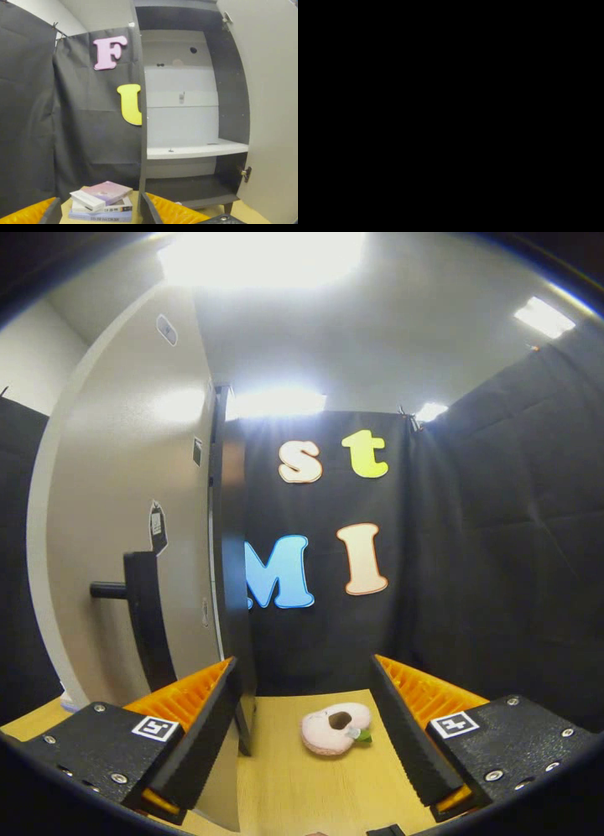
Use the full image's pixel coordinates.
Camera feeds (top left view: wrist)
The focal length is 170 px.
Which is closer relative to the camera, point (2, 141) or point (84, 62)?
point (2, 141)

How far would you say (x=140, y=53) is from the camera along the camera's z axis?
0.473 meters

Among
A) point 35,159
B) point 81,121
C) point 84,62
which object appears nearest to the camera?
point 35,159

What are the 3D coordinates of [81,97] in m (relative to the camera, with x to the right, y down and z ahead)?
(-0.498, -0.123, 1.128)

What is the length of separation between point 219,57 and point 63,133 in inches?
44.87

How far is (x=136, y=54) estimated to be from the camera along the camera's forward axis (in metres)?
1.257

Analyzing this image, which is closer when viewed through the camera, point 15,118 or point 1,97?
point 1,97

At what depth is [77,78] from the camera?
118.3cm

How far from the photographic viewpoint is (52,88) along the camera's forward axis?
3.634 feet

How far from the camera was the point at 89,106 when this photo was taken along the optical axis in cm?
111.4

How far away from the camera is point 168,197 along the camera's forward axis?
53.7 cm

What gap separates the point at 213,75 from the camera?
79.6 centimetres

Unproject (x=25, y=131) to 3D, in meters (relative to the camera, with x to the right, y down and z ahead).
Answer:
(-0.762, 0.147, 0.801)

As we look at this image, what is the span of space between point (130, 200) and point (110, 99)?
0.775 meters

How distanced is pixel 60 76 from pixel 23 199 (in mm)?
1095

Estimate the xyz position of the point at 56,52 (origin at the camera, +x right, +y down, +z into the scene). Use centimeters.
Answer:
(-78.3, -61.9, 118.2)

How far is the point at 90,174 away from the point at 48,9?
8.157ft

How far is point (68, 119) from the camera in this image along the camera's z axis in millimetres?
1080

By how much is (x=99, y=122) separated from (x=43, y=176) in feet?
1.984

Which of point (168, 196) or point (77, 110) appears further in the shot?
point (77, 110)

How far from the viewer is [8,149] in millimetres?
646

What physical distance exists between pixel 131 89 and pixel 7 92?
0.847 m

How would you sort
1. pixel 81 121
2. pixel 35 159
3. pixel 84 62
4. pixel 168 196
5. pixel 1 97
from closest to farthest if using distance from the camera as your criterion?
pixel 168 196 < pixel 1 97 < pixel 35 159 < pixel 81 121 < pixel 84 62
